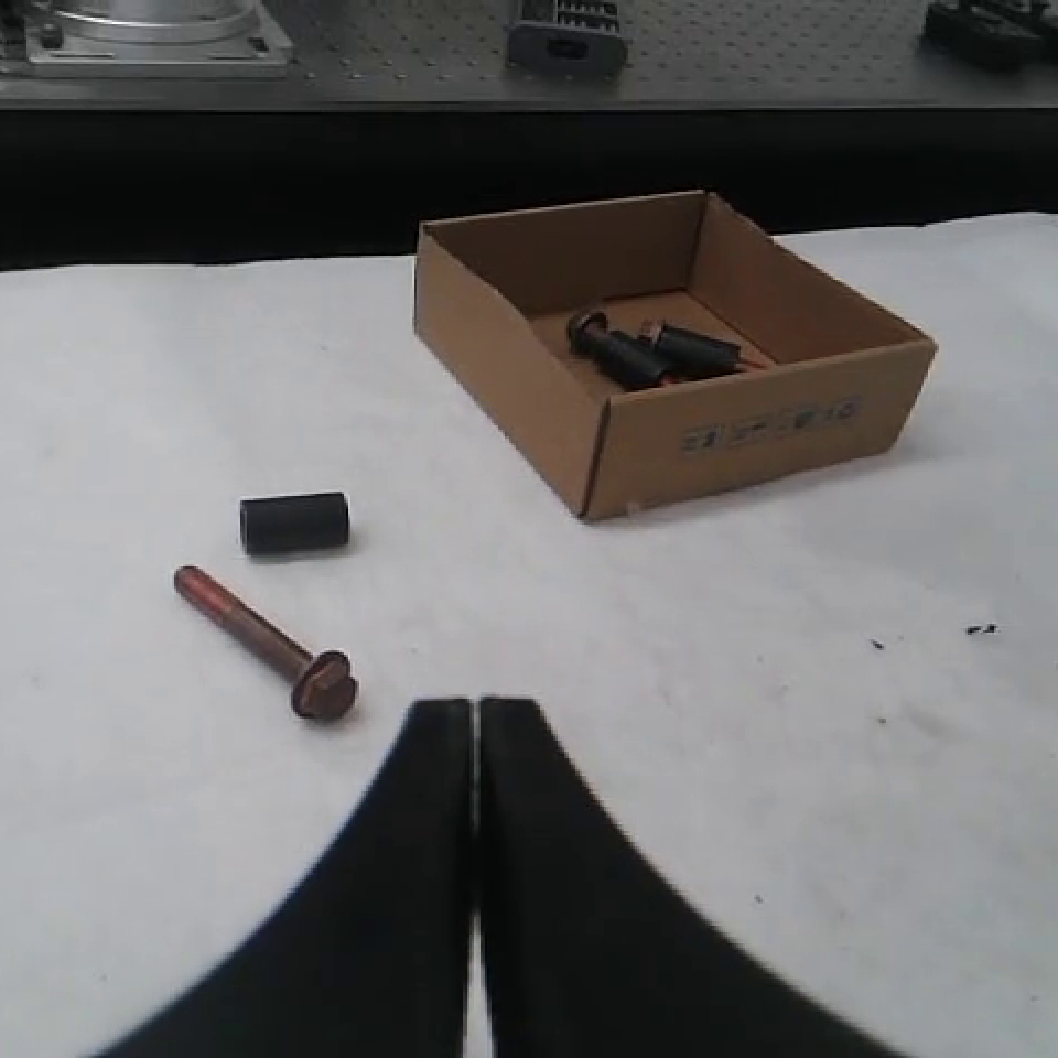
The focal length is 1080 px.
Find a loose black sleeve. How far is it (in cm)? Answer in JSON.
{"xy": [298, 523], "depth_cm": 34.3}
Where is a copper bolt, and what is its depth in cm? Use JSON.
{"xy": [267, 640], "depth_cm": 30.3}
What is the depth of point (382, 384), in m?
0.44
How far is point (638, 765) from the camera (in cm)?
29.5
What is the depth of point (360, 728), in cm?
29.5
